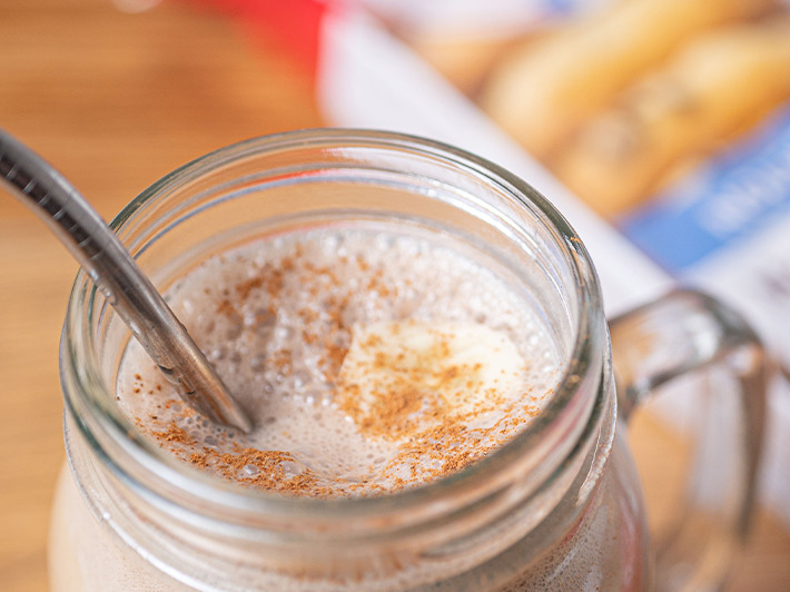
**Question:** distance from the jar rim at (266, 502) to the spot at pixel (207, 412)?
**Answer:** around 0.037 m

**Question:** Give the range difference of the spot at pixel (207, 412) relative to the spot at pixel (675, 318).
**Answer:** around -0.041 m

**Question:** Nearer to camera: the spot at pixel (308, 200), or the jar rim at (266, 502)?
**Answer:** the jar rim at (266, 502)

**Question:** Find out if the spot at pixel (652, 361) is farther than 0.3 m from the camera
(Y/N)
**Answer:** N

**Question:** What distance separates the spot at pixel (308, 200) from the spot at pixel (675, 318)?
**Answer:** around 0.064 m

